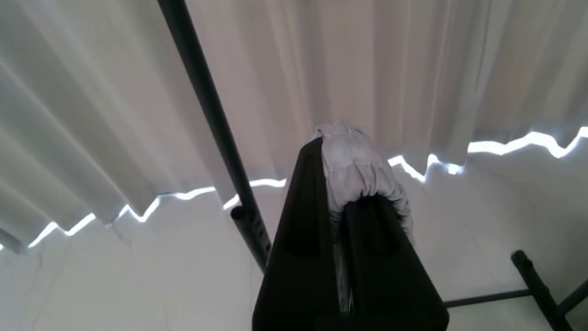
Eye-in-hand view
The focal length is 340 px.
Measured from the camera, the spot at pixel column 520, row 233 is 1169 mm away.
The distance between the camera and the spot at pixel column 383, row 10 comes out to 970 mm.
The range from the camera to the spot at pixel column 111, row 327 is 1173 mm.
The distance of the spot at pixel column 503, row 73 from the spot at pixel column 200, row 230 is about 1289 mm.
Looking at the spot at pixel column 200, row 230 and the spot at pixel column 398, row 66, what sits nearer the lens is the spot at pixel column 398, row 66.
